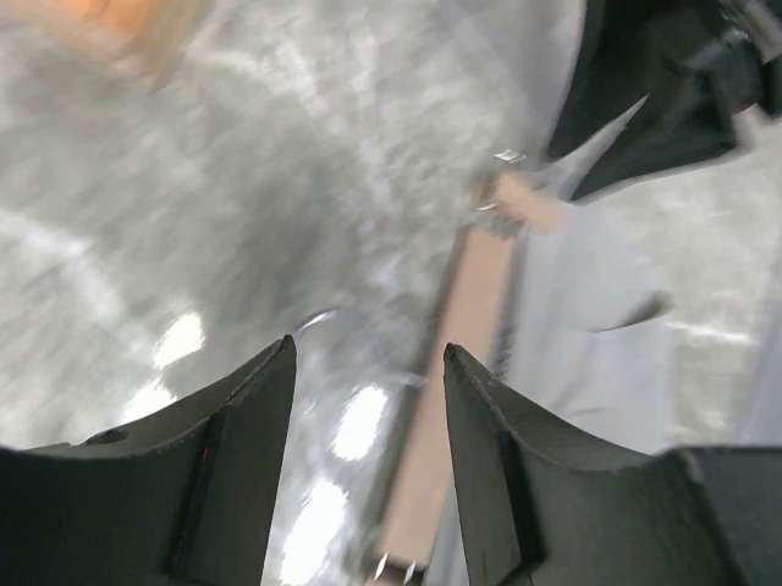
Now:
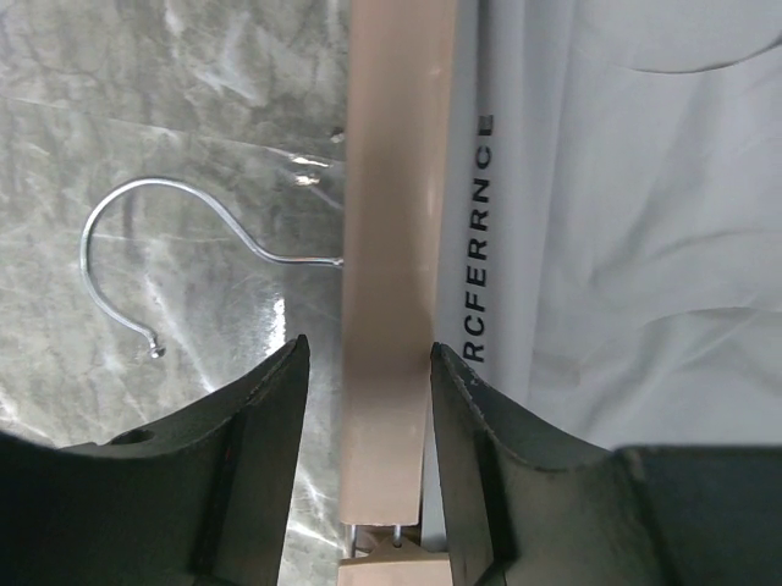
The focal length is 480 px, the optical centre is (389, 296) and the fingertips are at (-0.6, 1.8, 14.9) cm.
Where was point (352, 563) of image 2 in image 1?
out of view
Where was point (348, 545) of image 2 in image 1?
[373, 576]
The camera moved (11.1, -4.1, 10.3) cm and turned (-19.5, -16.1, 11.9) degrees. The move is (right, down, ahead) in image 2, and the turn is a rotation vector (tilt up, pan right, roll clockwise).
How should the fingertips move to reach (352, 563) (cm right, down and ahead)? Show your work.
Same point in image 1: out of view, so can't triangulate
Depth ≈ 17.1 cm
Right of the camera = (x − centre x) × depth / focal length = (352 − 389) × 17.1 / 480 = -1.3 cm
Down from the camera = (y − centre y) × depth / focal length = (563 − 296) × 17.1 / 480 = 9.5 cm
From the fingertips = (right, down, depth) − fingertips = (-1.3, 9.5, 17.1) − (-0.6, 1.8, 14.9) = (-0.7, 7.7, 2.2) cm
Would the fingertips close on that exact spot? no
